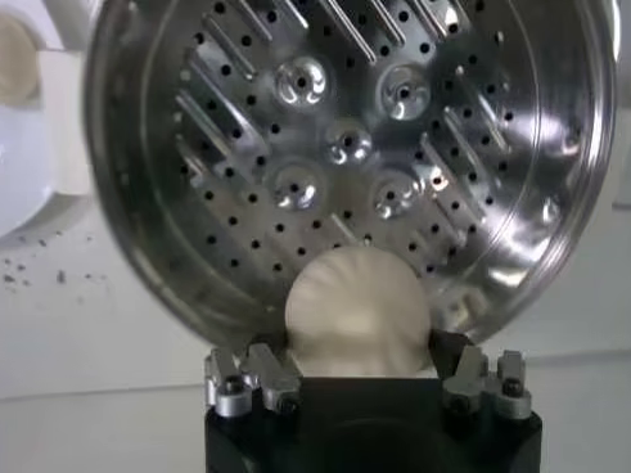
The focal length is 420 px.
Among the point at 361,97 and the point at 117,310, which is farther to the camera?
the point at 117,310

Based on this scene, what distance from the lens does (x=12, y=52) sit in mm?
394

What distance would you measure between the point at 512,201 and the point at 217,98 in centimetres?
22.5

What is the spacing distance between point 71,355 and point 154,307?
11.9 cm

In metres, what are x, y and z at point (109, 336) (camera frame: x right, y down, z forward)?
(-0.239, 0.116, 0.502)

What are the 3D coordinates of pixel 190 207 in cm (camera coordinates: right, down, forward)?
(-8.8, -2.0, 30.4)

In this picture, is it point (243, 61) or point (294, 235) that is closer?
point (243, 61)

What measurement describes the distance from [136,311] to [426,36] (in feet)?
1.366

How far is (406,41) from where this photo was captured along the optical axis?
0.277 m

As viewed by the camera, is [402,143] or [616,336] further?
[616,336]

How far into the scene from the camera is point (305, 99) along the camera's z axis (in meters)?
0.290

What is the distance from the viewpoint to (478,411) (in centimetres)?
14.6

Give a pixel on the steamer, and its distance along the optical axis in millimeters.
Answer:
[347,154], 302 millimeters

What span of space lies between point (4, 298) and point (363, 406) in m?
0.493

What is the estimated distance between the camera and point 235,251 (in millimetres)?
321

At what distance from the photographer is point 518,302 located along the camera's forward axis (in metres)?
0.261

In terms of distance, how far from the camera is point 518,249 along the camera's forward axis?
28.3 cm

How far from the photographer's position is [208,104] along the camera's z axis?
11.49 inches
